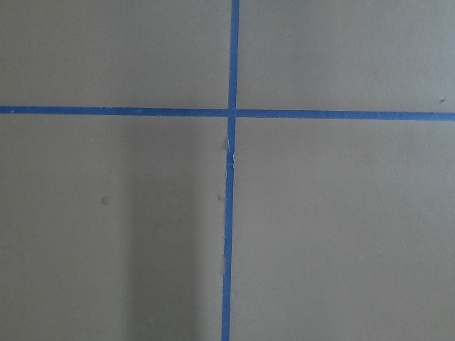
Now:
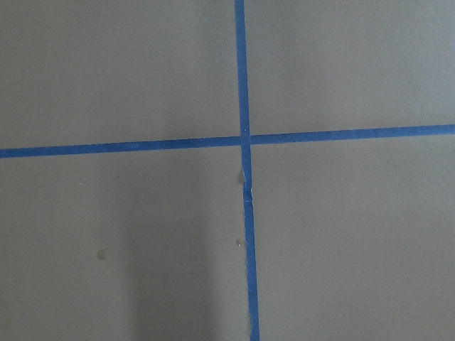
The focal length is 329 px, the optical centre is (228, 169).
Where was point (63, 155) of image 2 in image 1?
[78, 115]
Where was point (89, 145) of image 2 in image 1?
[100, 107]
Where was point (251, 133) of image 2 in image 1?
[237, 108]
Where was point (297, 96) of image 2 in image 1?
[278, 79]
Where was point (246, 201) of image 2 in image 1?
[228, 164]
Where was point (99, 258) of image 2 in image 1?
[103, 203]
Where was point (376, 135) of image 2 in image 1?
[342, 116]
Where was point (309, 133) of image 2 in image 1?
[286, 111]
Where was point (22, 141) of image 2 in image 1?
[44, 100]
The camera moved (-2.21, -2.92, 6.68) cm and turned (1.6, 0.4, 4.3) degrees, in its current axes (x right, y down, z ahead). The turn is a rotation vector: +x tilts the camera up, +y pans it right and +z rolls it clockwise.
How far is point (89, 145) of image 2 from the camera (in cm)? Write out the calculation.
Match in image 1: (100, 107)
Lens distortion: small
With the camera's turn undone = (100, 107) rotated by (-1.6, -0.4, -4.3) degrees = (94, 126)
Disparity in y = 126 − 145 = -19 px
Pixels from centre = 126 − 169 = -43 px
Depth = (focal length × move down − pixels from centre × move ahead) ÷ disparity = (329 × (-2.92) − (-43) × 6.68) ÷ (-19) = (-960.68 − (-287.24)) ÷ (-19) = -673.44 ÷ (-19) = 35.4 cm
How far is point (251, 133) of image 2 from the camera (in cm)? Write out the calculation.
Match in image 1: (237, 108)
Lens distortion: small
With the camera's turn undone = (237, 108) rotated by (-1.6, -0.4, -4.3) degrees = (230, 117)
Disparity in x = 230 − 251 = -21 px
Pixels from centre = 230 − 228 = 2 px
Depth = (focal length × move right − pixels from centre × move ahead) ÷ disparity = (329 × (-2.21) − 2 × 6.68) ÷ (-21) = (-727.09 − 13.36) ÷ (-21) = -740.45 ÷ (-21) = 35.3 cm
